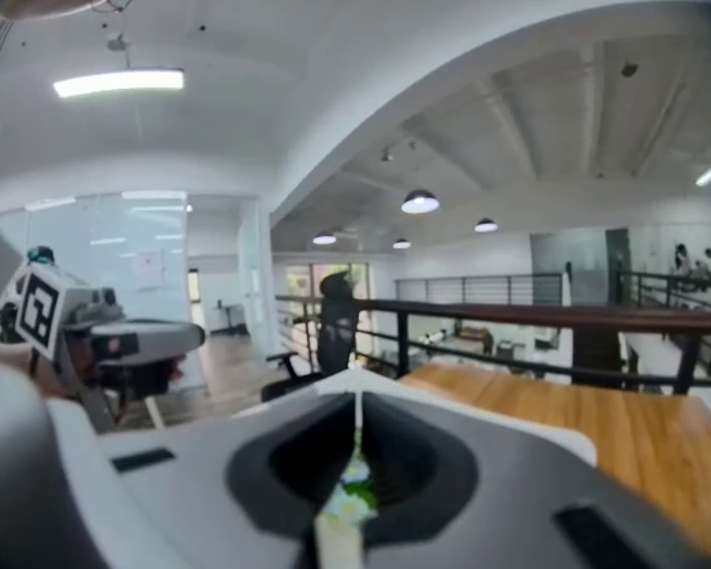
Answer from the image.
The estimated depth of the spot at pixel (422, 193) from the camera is 107.8 inches.
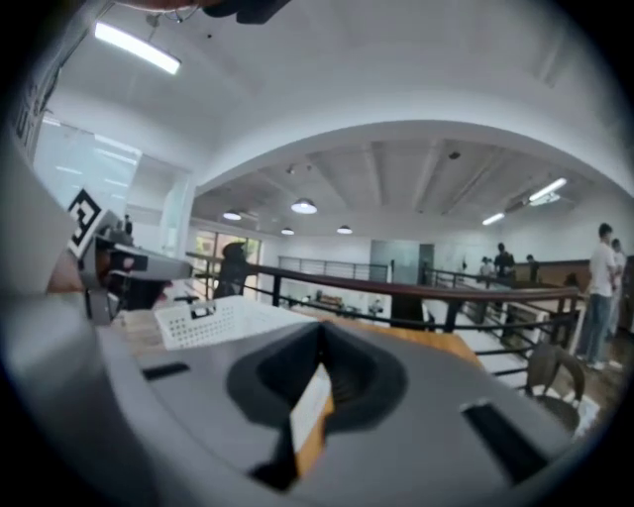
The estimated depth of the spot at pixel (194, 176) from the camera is 79.8 inches.
